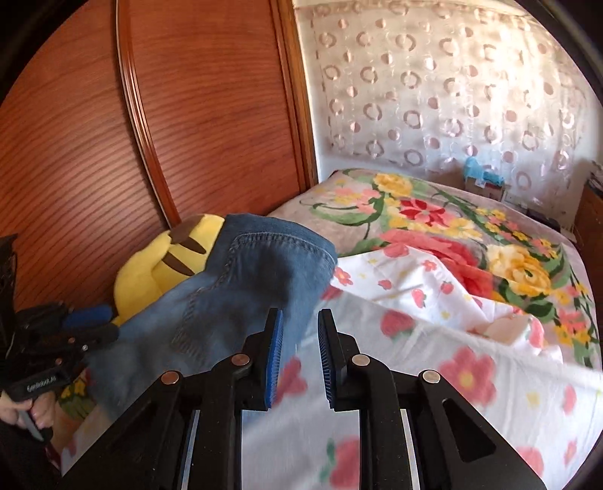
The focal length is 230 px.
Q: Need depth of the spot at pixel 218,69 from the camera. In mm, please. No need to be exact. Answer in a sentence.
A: I'd estimate 564mm.
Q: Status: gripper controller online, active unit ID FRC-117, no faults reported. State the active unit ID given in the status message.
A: The active unit ID is FRC-117.
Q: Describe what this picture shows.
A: Black gripper jaws reach over a bed with floral bedding, where a piece of blue denim is held up in front of a yellow plush item, with a wooden wardrobe and a curtained window behind.
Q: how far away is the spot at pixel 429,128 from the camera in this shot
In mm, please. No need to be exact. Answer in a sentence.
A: The spot at pixel 429,128 sits about 1232mm away.
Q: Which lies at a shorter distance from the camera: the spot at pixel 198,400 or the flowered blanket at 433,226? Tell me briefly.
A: The spot at pixel 198,400.
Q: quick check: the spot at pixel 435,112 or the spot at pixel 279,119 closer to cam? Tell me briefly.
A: The spot at pixel 279,119, it seems.
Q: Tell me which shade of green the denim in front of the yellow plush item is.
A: It's blue, not green.
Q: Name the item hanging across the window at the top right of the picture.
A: It is a pale, translucent curtain with a pattern of rings and dots.
